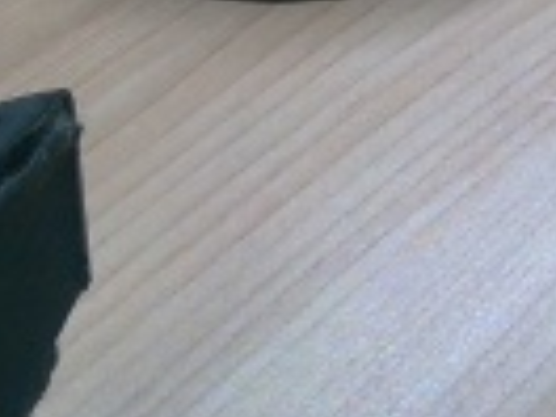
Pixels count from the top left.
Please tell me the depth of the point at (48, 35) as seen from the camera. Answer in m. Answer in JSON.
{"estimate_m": 0.223}

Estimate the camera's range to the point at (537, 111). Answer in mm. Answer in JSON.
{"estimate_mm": 180}

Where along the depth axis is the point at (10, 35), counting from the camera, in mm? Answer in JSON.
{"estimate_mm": 225}

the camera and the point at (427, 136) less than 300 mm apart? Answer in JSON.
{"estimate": true}

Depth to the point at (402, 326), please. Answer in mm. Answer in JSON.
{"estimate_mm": 154}

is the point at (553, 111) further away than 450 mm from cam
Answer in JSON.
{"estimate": false}

